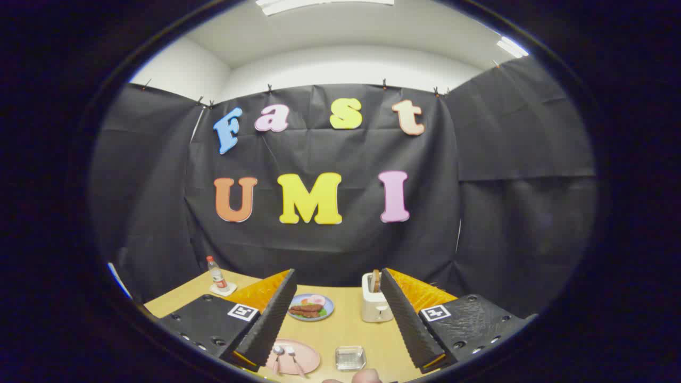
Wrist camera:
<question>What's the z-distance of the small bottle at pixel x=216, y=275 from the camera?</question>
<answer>49.0 cm</answer>
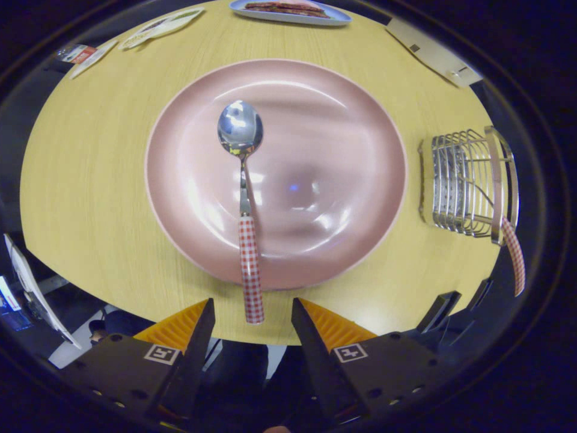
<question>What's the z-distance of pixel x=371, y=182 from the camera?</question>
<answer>14.7 cm</answer>
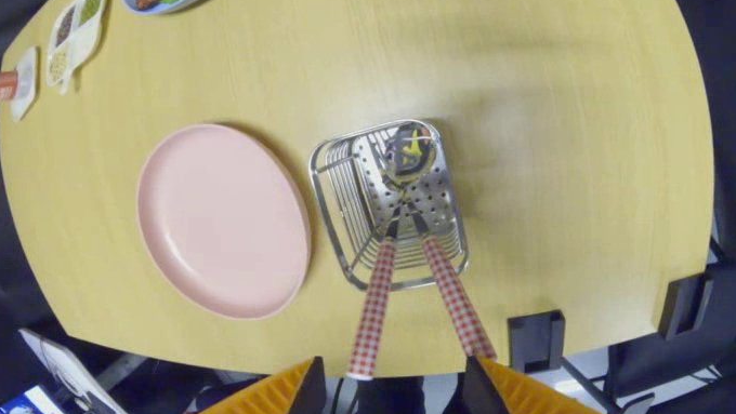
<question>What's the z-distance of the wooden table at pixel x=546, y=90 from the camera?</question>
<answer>23.4 cm</answer>
